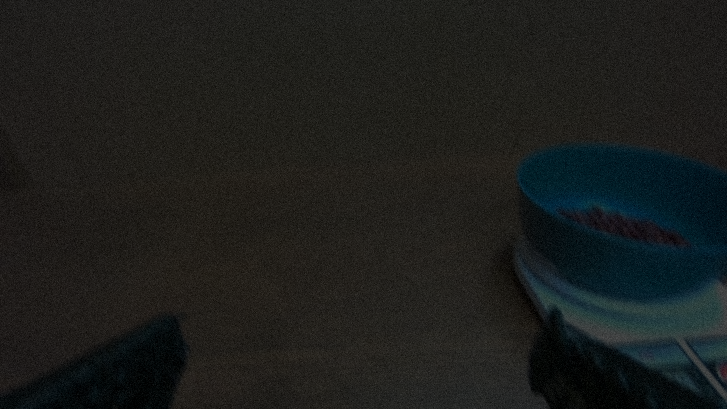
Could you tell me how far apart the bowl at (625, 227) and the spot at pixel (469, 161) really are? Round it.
28 centimetres
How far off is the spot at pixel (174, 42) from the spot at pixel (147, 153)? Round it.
18 centimetres
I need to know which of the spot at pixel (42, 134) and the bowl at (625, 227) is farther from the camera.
The spot at pixel (42, 134)
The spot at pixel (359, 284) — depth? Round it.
35 centimetres
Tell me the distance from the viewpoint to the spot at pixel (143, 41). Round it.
51 centimetres
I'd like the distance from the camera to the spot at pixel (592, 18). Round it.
55 centimetres
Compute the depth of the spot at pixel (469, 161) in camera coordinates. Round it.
58 centimetres
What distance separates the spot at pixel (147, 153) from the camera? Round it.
59 centimetres
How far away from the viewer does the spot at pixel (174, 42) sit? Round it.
51 centimetres
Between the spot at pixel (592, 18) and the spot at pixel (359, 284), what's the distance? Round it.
53 centimetres
